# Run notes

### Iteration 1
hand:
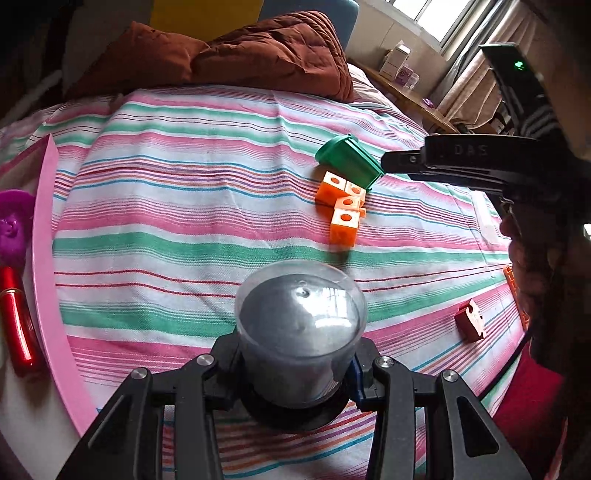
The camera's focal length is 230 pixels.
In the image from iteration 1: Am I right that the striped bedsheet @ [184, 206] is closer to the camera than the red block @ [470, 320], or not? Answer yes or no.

yes


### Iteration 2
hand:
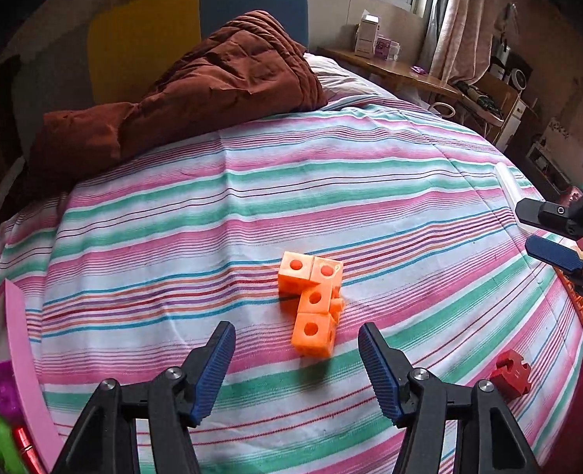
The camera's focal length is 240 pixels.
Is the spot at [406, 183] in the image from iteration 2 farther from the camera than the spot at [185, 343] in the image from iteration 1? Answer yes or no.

yes


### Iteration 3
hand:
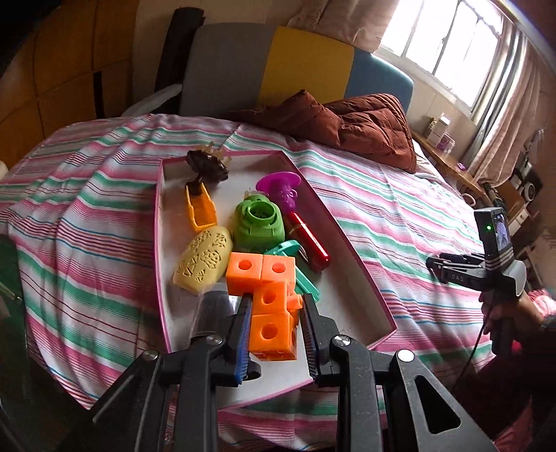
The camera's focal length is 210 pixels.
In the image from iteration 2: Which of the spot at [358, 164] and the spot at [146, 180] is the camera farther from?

the spot at [358, 164]

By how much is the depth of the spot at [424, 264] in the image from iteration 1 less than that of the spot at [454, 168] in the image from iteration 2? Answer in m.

0.087 m


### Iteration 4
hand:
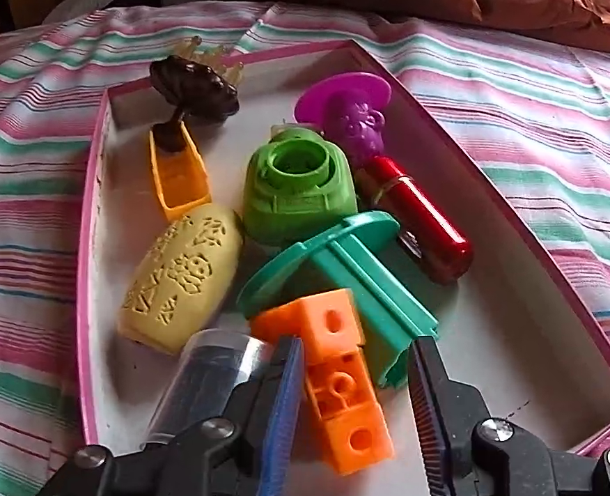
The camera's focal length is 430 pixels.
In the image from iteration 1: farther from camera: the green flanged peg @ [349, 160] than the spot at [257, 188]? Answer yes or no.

yes

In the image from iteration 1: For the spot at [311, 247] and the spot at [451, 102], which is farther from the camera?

the spot at [451, 102]

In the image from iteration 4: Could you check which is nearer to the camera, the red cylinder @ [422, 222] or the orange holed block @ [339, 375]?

the orange holed block

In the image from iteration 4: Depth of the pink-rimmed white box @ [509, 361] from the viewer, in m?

0.159 m

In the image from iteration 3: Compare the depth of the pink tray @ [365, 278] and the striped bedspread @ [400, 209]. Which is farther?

the striped bedspread

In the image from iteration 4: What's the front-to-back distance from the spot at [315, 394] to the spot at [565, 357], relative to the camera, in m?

0.025 m

